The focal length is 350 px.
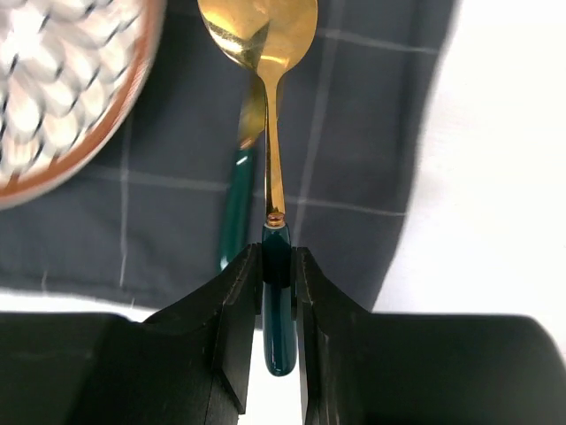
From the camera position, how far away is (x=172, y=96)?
176 mm

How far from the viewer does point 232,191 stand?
0.19 m

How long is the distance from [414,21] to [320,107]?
63mm

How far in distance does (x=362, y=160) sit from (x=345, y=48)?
5.9 cm

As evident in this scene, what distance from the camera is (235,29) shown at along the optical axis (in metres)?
0.13

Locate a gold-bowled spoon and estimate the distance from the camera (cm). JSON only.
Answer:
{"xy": [259, 35], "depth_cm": 12.7}

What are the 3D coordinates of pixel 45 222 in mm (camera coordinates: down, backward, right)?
(7, -189, -135)

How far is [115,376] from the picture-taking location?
1.69 inches

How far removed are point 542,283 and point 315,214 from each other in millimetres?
166

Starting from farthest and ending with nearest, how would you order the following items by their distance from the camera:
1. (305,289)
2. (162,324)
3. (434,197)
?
1. (434,197)
2. (305,289)
3. (162,324)

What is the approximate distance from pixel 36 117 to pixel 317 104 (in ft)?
0.46

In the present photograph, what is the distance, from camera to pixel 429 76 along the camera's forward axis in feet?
0.60

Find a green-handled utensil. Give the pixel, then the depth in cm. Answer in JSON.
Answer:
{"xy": [234, 212], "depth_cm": 19.4}

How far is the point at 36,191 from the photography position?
155 mm

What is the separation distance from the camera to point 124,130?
178 millimetres

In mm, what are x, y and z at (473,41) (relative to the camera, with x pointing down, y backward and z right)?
(-89, -182, 97)

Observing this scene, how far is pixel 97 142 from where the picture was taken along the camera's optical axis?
15.2 cm

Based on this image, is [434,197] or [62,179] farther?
[434,197]

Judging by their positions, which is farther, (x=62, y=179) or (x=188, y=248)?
(x=188, y=248)
